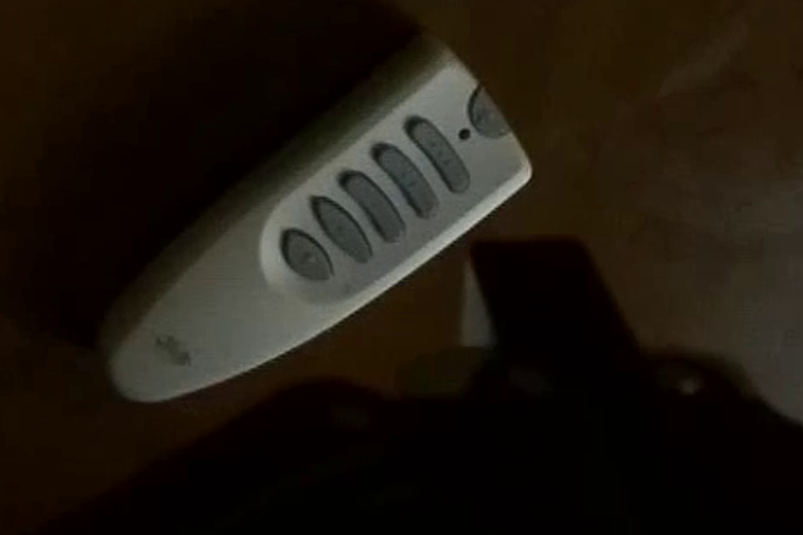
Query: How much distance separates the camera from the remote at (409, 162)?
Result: Around 35.5 centimeters.
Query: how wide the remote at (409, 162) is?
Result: roughly 5.0 centimeters
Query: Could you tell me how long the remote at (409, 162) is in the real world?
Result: I make the remote at (409, 162) about 13.8 centimeters.
